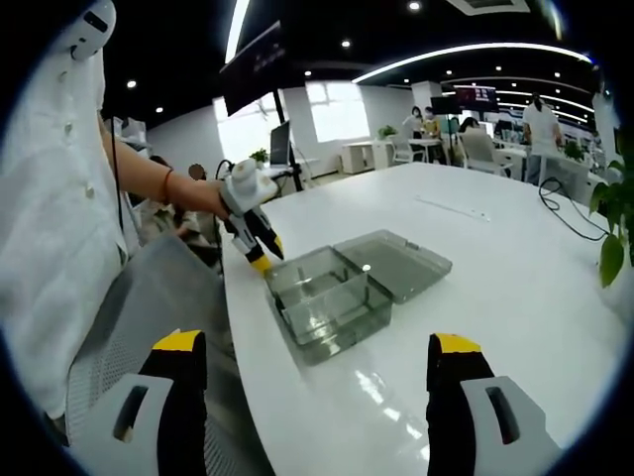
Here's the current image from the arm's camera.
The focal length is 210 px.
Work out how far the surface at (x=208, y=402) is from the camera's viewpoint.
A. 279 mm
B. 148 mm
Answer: B
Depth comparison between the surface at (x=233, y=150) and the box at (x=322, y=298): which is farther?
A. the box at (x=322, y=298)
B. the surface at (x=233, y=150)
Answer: B
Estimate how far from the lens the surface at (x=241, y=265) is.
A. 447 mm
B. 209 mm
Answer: A
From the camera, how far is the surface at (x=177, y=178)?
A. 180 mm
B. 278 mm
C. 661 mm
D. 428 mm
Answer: B
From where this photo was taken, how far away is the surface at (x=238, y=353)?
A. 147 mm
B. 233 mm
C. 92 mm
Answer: B
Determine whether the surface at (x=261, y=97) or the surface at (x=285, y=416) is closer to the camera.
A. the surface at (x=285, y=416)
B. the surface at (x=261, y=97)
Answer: A
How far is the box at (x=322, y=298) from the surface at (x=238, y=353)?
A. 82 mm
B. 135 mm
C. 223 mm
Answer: B
